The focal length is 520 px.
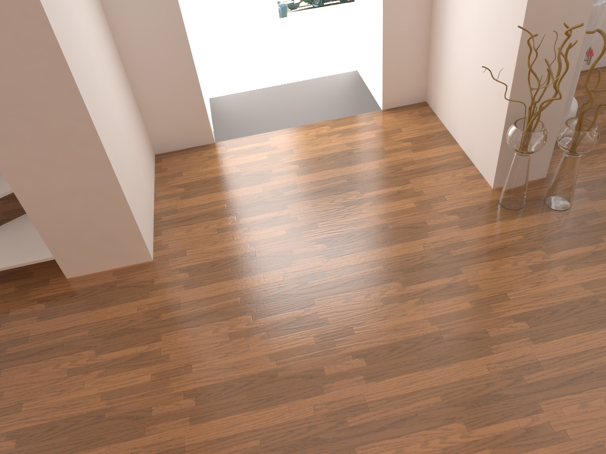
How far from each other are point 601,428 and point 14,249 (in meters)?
3.06

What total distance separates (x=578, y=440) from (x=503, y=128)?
5.39 feet

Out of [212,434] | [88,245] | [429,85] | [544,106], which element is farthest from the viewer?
[429,85]

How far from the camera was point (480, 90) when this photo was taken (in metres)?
3.12

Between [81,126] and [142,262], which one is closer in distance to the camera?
[81,126]

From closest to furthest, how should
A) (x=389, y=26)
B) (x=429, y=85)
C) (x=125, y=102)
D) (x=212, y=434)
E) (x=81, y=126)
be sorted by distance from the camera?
(x=212, y=434) < (x=81, y=126) < (x=125, y=102) < (x=389, y=26) < (x=429, y=85)

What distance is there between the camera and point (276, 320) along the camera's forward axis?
2.67 metres

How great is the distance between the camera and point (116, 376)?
252cm

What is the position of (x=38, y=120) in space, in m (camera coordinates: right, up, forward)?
(-1.20, 0.48, 2.38)

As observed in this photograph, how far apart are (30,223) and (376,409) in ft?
7.52

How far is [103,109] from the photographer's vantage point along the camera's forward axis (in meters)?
2.69

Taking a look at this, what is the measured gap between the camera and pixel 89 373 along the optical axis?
2.55 meters

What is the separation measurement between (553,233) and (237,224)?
182cm

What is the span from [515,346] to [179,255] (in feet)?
6.15

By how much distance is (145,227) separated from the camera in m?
3.07

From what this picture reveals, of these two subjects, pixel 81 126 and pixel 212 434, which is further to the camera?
pixel 81 126

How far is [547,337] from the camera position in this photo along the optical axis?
2439 millimetres

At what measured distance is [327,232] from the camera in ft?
10.2

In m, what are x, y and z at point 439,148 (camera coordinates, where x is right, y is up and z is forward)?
(0.93, 0.54, 3.59)

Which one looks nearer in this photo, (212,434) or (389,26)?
(212,434)

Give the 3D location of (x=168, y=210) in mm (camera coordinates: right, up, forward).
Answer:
(-869, 109, 3403)

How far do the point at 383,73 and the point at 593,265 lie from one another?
6.40 feet

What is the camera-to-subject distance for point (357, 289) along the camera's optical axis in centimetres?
276
